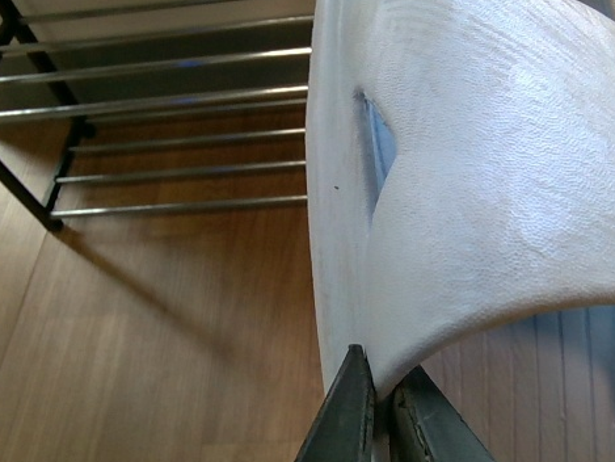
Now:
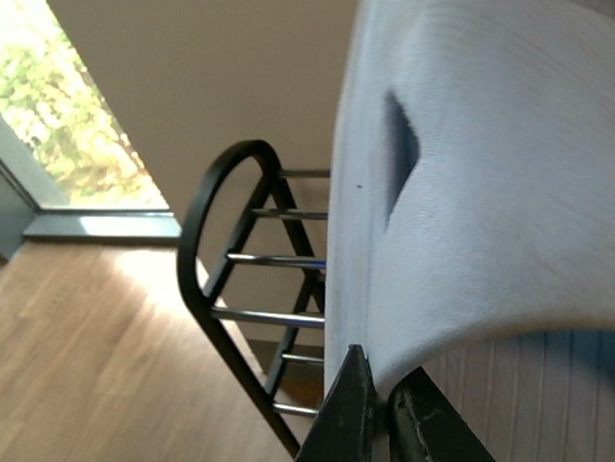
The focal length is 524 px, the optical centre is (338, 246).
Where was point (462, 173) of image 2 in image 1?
moved
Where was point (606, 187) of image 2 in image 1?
moved
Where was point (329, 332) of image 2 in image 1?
moved
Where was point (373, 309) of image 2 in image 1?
moved
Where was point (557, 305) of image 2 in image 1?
moved
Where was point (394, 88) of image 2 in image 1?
moved
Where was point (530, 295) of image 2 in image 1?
moved
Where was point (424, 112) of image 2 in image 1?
moved
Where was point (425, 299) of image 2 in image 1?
moved
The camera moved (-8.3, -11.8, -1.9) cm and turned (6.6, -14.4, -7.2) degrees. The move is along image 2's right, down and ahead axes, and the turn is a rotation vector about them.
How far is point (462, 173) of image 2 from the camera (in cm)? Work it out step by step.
Same point in image 1: it moved, so can't triangulate
Depth by eye ≈ 8.6 cm
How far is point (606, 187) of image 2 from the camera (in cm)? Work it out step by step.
Same point in image 1: it moved, so can't triangulate
Depth by eye ≈ 8.5 cm
